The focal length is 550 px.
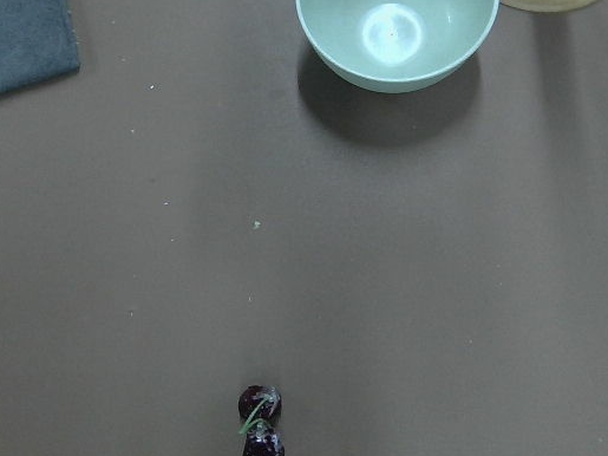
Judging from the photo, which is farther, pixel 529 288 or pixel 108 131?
pixel 108 131

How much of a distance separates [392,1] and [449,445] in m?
0.32

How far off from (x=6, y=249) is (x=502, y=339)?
1.171 feet

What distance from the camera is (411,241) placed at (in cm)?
37.8

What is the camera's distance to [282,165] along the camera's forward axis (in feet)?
1.31

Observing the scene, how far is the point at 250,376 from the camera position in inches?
14.61

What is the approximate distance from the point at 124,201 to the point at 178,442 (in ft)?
0.57

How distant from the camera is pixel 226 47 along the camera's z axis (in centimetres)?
42.3

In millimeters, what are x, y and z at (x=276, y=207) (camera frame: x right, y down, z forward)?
(-19, -15, 393)

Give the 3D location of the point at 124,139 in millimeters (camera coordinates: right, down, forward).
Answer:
(-135, -67, 416)

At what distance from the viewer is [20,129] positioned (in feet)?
1.40

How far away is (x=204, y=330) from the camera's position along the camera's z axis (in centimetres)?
38.1

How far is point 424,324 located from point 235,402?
13.6cm

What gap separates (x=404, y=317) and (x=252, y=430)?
122 mm

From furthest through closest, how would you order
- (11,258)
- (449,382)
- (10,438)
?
(11,258) > (10,438) > (449,382)

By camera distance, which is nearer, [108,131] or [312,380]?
[312,380]

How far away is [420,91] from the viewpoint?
1.311 feet

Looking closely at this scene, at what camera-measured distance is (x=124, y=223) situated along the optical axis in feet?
1.32

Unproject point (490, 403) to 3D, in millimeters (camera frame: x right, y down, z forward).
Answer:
(120, 113, 351)

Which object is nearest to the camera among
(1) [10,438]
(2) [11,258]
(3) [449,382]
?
(3) [449,382]

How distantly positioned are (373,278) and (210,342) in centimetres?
12.0

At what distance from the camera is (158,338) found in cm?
38.3
